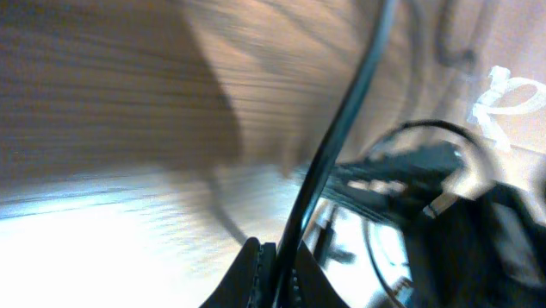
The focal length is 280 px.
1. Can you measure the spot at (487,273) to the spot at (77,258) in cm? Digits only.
16.9
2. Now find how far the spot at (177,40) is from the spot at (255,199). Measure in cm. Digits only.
8.3
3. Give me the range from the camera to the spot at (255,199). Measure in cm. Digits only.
14.2
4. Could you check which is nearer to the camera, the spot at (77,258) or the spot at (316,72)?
spot at (77,258)
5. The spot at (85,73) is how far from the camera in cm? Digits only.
7.2
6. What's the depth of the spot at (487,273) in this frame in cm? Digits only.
12.9
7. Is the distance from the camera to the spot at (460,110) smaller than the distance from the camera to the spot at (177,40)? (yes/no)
No.
